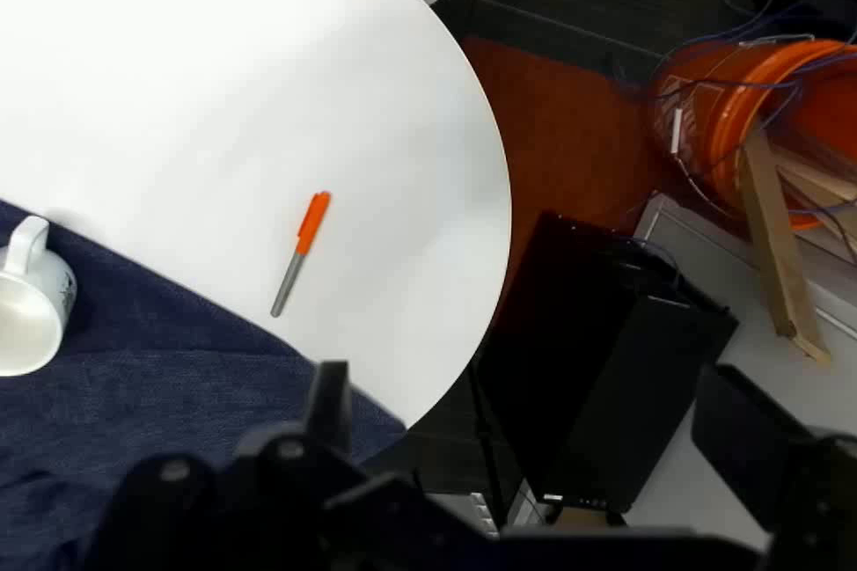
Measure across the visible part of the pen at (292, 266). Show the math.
Physical span ≈ 13.6 cm
Edges: (272, 316), (324, 192)
Apparent span = √((324 - 272)² + (316 - 192)²) = 134 px
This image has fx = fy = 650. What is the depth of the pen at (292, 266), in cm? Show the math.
Depth = focal length · physical span / apparent span = 650 · 13.6 / 134 = 66.0 cm
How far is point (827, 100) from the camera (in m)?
1.273
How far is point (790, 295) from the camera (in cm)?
106.3
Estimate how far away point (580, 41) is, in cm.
144.6
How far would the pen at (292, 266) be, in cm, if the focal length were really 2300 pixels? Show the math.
Depth = focal length · physical span / apparent span = 2300 · 13.6 / 134 = 233.4 cm
